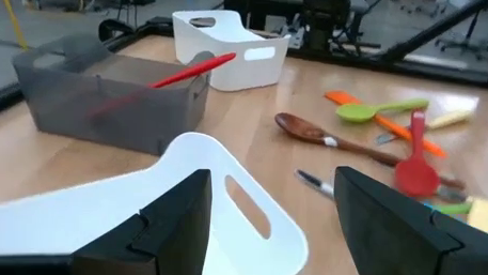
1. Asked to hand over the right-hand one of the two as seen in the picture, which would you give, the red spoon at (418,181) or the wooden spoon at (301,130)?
the red spoon
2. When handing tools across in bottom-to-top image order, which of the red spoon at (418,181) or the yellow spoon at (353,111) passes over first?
the red spoon
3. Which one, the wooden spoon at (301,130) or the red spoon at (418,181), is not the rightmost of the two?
the wooden spoon
